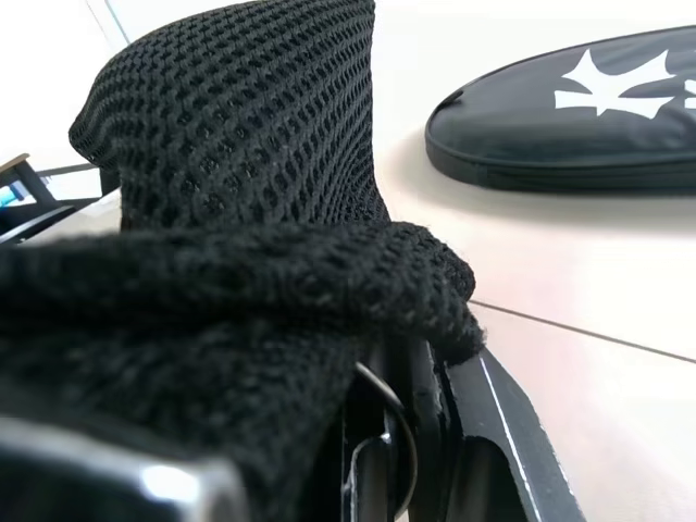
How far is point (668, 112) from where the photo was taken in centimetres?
22.1

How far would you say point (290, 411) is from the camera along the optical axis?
50mm

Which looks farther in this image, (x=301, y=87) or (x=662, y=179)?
(x=662, y=179)

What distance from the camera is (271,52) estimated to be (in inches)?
3.13

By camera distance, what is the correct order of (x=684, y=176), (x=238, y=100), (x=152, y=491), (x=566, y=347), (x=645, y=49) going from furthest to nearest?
(x=645, y=49) > (x=684, y=176) > (x=566, y=347) > (x=238, y=100) > (x=152, y=491)

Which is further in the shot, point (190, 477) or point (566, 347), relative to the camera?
point (566, 347)

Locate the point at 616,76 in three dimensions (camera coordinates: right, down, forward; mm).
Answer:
(175, -120, 272)

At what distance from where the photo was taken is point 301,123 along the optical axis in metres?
0.077

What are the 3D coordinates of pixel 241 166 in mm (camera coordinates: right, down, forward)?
(-16, -15, 65)

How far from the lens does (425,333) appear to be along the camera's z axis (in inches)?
2.47

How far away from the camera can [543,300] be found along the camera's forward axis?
0.600 ft

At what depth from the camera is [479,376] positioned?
0.068m

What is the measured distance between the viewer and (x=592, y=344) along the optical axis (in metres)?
0.159

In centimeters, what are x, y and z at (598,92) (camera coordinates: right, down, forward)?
(15.7, -10.5, 26.1)

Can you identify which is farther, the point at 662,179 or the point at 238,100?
the point at 662,179

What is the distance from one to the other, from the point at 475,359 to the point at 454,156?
23.7 cm

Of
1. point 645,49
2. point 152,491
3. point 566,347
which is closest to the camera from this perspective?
point 152,491

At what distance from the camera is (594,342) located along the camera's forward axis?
0.159m

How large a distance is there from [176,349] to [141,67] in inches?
2.00

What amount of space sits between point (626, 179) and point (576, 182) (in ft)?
0.080

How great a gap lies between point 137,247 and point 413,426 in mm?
46

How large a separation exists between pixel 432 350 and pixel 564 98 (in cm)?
26.4
